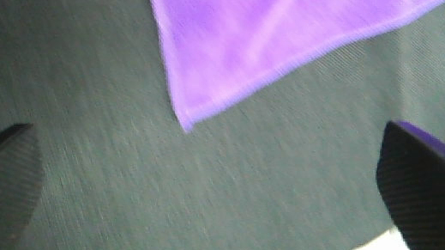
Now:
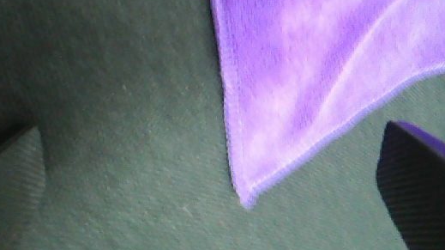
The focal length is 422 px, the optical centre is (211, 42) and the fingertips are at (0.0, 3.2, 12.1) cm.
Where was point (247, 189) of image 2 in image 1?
[185, 113]
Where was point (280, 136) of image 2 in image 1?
[212, 73]
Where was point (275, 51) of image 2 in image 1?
[200, 3]
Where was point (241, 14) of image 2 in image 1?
out of view
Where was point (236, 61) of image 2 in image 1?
[166, 8]
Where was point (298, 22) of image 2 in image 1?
out of view
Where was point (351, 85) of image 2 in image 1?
[275, 38]
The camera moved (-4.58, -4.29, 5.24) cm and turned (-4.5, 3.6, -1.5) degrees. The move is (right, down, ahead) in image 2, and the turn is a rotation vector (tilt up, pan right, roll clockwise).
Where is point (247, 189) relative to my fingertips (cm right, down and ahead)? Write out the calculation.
Match in image 1: (185, 113)
Lens distortion: small
Corrected for the turn = (185, 113) rotated by (4.5, -3.6, 1.5) degrees = (157, 79)
Disparity in y = 79 - 189 = -110 px
Pixels from centre = 79 - 42 = 37 px
Depth = (focal length · move down - pixels from centre · move ahead) / disparity = (422 · (-4.29) - 37 · 5.24) / (-110) = (-1810.38 - 193.88) / (-110) = -2004.26 / (-110) = 18.2 cm
Right of the camera = (x - centre x) · depth / focal length = (247 - 211) · 18.2 / 422 = 1.6 cm
Down from the camera = (y - centre y) · depth / focal length = (189 - 42) · 18.2 / 422 = 6.3 cm
From the fingertips = (right, down, depth) - fingertips = (1.6, 6.3, 18.2) - (0.0, 3.2, 12.1) = (1.6, 3.1, 6.1) cm
Between the fingers? no
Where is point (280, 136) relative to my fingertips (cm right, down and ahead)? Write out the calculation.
Match in image 1: (212, 73)
Lens distortion: small
Corrected for the turn = (212, 73) rotated by (4.5, -3.6, 1.5) degrees = (185, 39)
Disparity in y = 39 - 136 = -97 px
Pixels from centre = 39 - 42 = -3 px
Depth = (focal length · move down - pixels from centre · move ahead) / disparity = (422 · (-4.29) - (-3) · 5.24) / (-97) = (-1810.38 - (-15.72)) / (-97) = -1794.66 / (-97) = 18.5 cm
Right of the camera = (x - centre x) · depth / focal length = (280 - 211) · 18.5 / 422 = 3.0 cm
Down from the camera = (y - centre y) · depth / focal length = (136 - 42) · 18.5 / 422 = 4.1 cm
From the fingertips = (right, down, depth) - fingertips = (3.0, 4.1, 18.5) - (0.0, 3.2, 12.1) = (3.0, 0.9, 6.4) cm
Between the fingers? no
